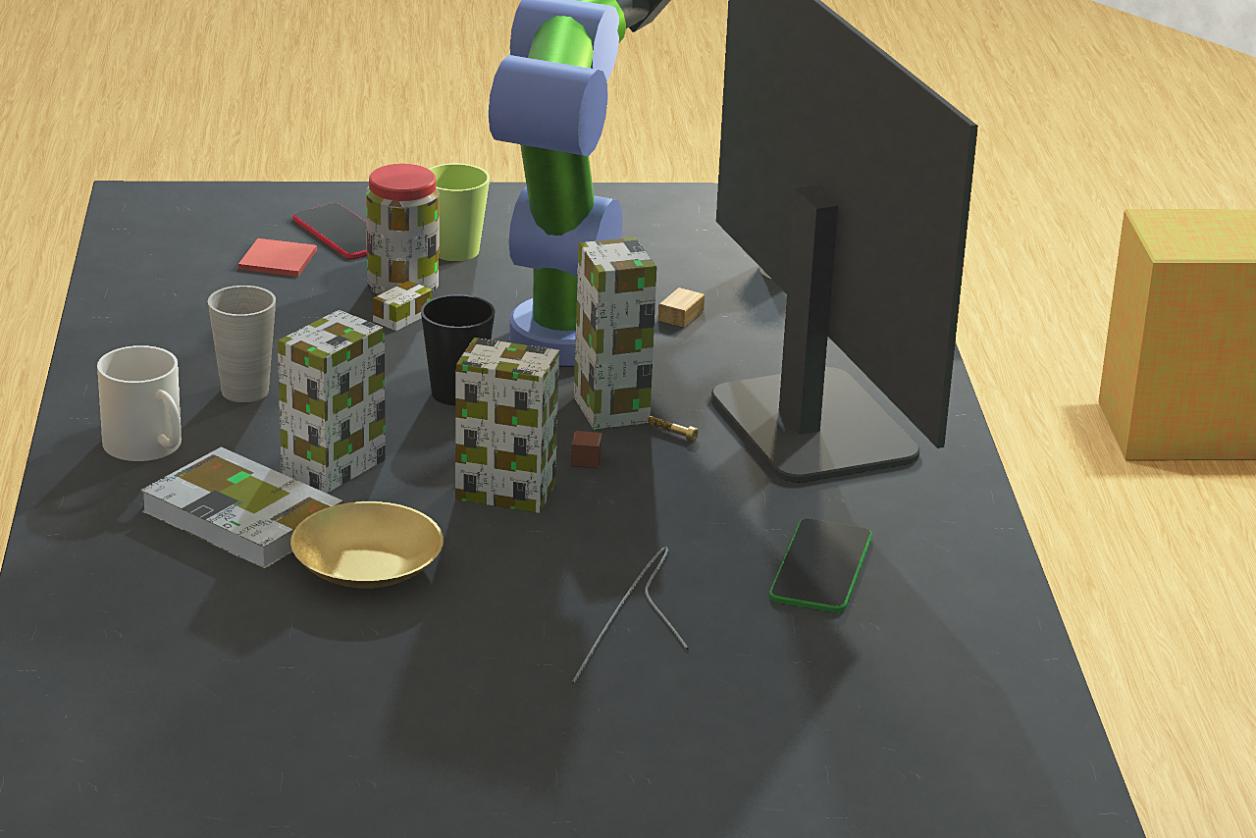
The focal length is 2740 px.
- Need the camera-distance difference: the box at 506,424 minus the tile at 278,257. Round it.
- My estimate is -0.5 m.
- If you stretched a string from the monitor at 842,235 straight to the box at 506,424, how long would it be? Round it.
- Just about 0.4 m.
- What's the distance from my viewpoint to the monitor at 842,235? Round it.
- I'd estimate 2.9 m.
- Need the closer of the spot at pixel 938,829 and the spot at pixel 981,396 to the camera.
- The closer one is the spot at pixel 938,829.
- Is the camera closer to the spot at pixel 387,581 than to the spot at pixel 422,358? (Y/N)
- Y
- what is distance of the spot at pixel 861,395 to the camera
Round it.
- Roughly 3.1 m from the viewpoint.
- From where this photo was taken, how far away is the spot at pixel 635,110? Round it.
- The spot at pixel 635,110 sits about 5.8 m away.
